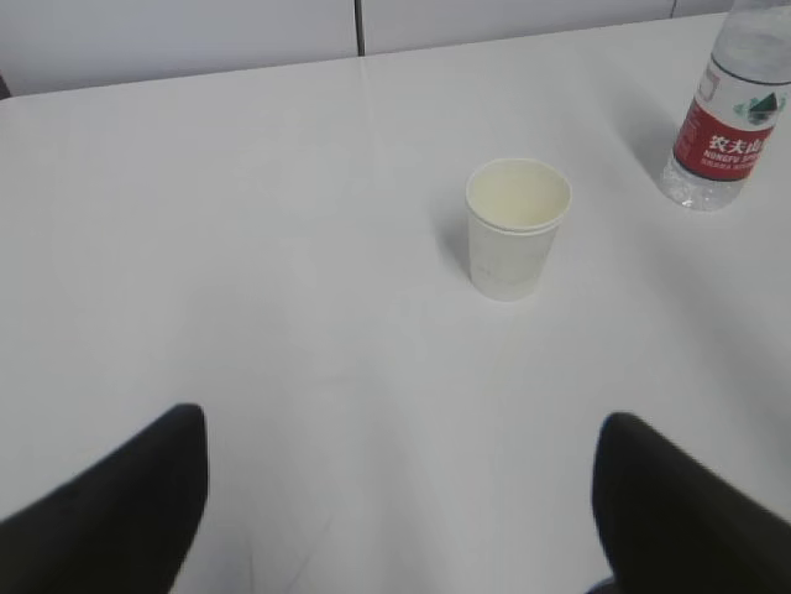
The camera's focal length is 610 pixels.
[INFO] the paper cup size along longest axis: 10.0 cm.
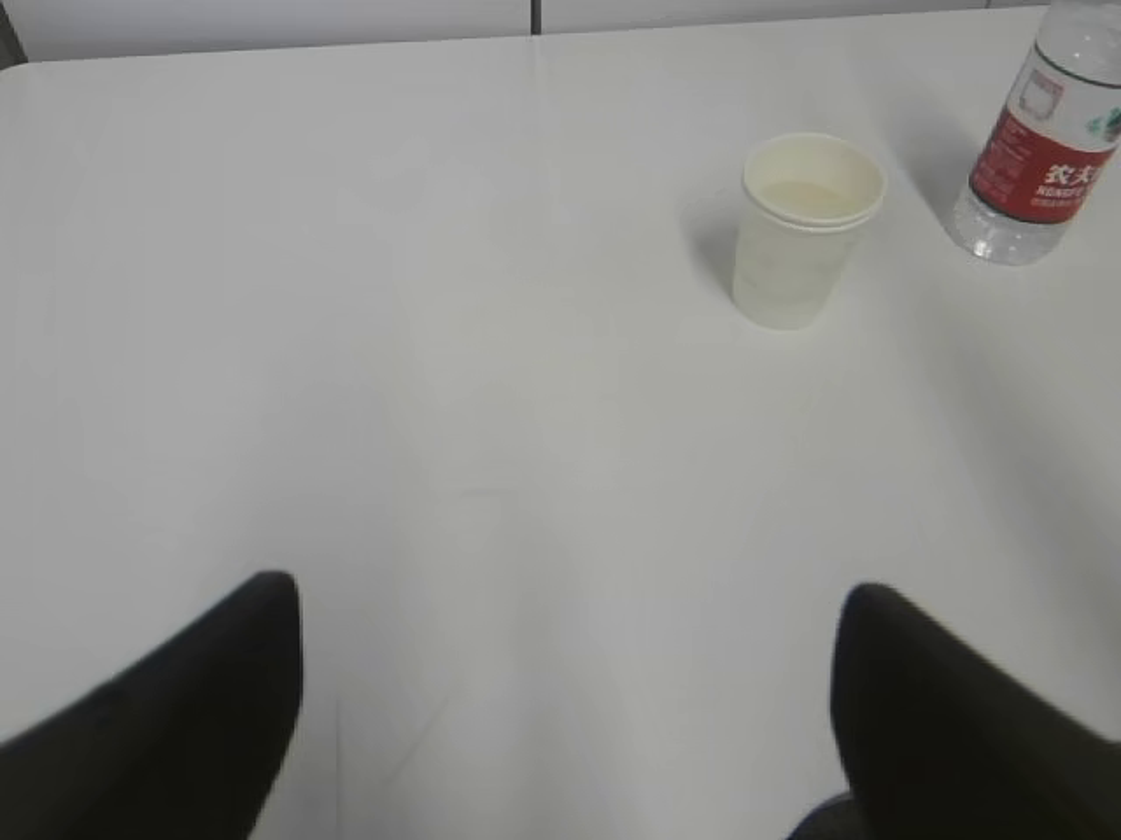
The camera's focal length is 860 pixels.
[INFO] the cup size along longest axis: 9.8 cm.
